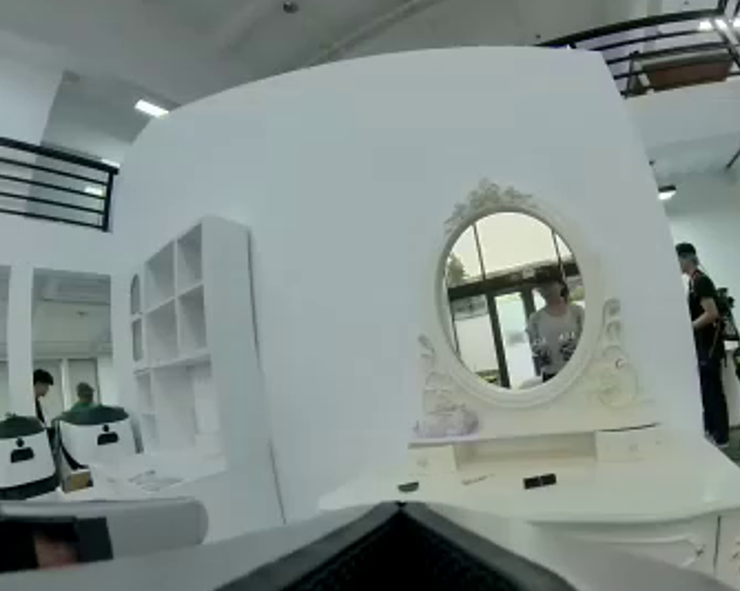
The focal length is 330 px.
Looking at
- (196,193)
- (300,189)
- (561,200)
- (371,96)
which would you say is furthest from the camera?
(196,193)

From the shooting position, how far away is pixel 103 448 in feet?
6.206

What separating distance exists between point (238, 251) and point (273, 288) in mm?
277

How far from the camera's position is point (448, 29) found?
3519mm

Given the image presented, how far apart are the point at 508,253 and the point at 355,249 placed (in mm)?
584

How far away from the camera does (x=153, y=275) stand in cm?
183.0

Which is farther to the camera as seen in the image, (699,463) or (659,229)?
(659,229)

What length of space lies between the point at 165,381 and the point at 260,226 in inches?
40.24

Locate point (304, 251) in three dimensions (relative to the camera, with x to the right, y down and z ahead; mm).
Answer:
(-285, -194, 1465)

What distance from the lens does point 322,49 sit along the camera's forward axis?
4029 millimetres

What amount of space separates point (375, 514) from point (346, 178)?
55.33 inches

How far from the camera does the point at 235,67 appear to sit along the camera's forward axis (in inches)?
153.97

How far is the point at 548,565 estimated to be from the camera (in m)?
0.055

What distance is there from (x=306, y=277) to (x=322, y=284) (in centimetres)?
9.6

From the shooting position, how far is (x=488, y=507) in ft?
1.863

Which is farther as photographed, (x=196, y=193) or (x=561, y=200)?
(x=196, y=193)

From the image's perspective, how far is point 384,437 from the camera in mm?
1161

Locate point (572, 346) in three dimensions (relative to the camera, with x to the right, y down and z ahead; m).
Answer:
(0.581, 0.137, 0.851)

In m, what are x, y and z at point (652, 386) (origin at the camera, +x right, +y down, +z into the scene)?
(0.767, 0.230, 0.706)

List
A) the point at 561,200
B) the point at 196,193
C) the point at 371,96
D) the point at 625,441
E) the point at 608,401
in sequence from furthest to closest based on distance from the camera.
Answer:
the point at 196,193
the point at 371,96
the point at 561,200
the point at 608,401
the point at 625,441

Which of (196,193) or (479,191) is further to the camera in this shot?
(196,193)

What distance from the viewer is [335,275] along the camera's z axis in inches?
53.38

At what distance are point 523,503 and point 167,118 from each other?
345.7 centimetres
